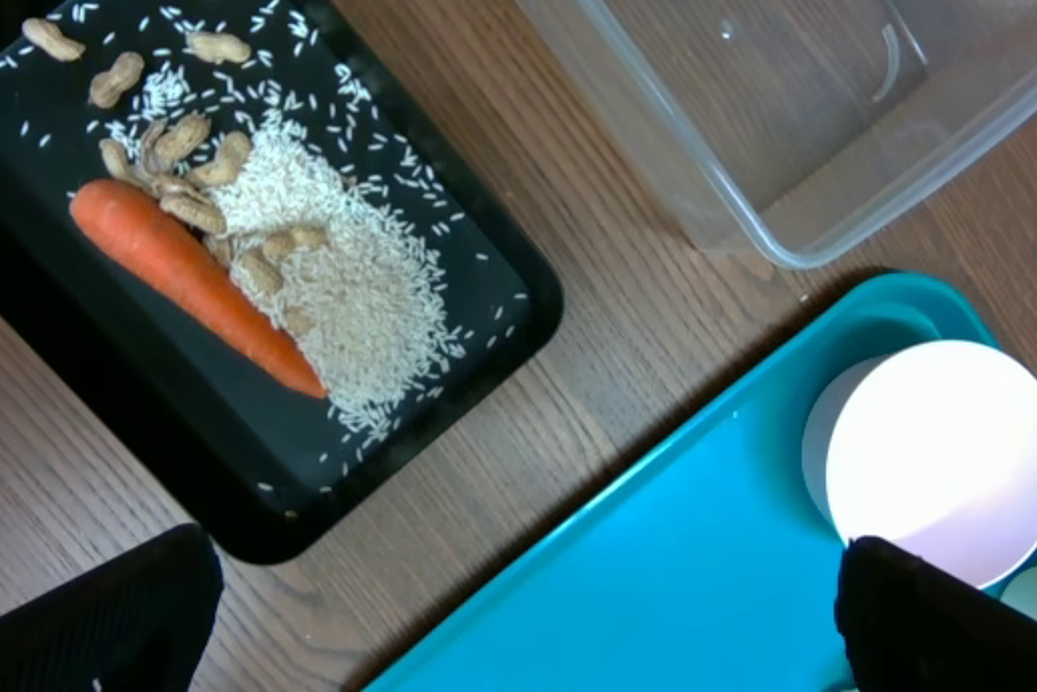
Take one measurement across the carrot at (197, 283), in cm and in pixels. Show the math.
Actual size ≈ 13.3 cm
Edge pixels: (82, 187), (325, 389)
Size in pixels = √((325 − 82)² + (389 − 187)²) = 316 px
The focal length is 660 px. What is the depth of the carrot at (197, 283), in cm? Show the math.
Distance from the camera = focal length × actual size ÷ size in pixels = 660 × 13.3 ÷ 316 = 27.8 cm
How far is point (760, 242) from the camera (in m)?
0.234
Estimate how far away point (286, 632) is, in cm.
32.3
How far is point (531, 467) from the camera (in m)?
0.330
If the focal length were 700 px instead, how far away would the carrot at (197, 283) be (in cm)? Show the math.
Distance from the camera = focal length × actual size ÷ size in pixels = 700 × 13.3 ÷ 316 = 29.5 cm
